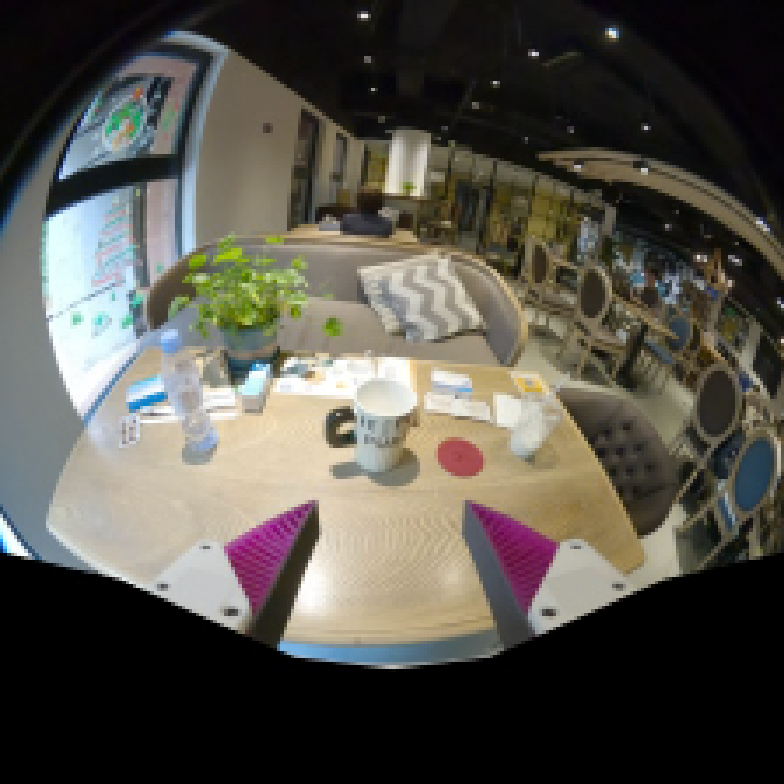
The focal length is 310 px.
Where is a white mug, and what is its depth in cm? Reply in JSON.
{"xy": [383, 428], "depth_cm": 41.4}
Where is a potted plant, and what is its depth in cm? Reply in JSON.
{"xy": [246, 299], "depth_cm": 52.3}
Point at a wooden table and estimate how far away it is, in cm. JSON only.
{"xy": [351, 509], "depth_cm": 42.3}
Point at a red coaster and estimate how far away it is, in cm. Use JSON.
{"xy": [460, 456], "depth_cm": 53.6}
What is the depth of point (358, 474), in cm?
47.6
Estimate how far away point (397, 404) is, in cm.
47.7
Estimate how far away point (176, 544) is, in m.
0.306
